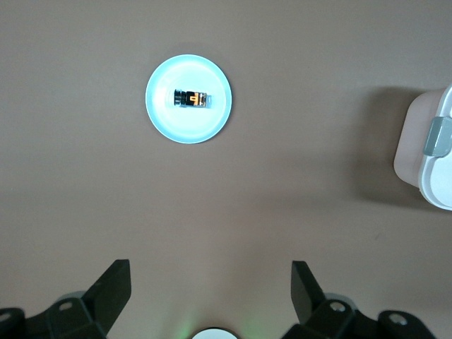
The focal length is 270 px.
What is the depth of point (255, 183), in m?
0.629
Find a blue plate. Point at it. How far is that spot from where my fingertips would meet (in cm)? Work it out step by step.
Where the fingertips would meet: pixel (211, 276), depth ~ 16.4 cm
Blue plate: pixel (186, 125), depth ~ 60.4 cm
Ahead = object depth - fingertip depth = 60.4 - 16.4 = 44.0 cm
Right of the fingertips ~ -8.3 cm
Down from the fingertips ~ -16.6 cm
Distance = sqrt(ahead**2 + right**2 + down**2) = sqrt(44.0**2 + (-8.3)**2 + (-16.6)**2) = 47.8 cm
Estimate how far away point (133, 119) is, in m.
0.611
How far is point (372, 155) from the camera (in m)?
0.609
